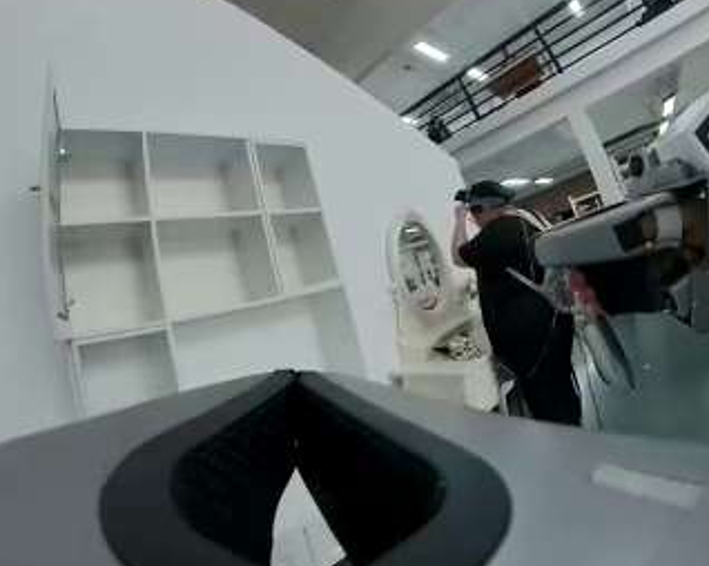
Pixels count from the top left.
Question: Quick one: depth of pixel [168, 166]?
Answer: ~44.5in.

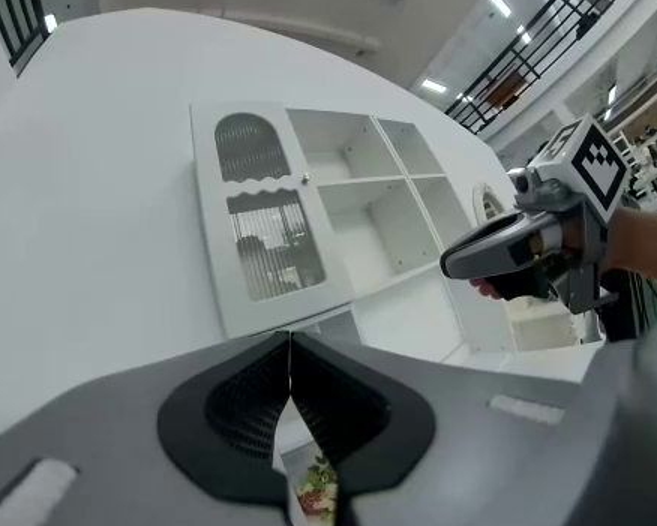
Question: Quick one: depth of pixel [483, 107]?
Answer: ~139.4in.

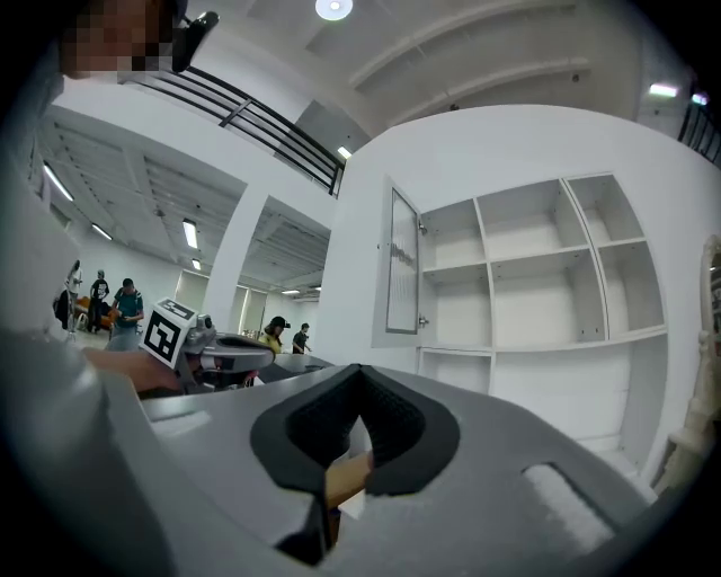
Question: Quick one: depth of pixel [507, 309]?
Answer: ~24.3in.

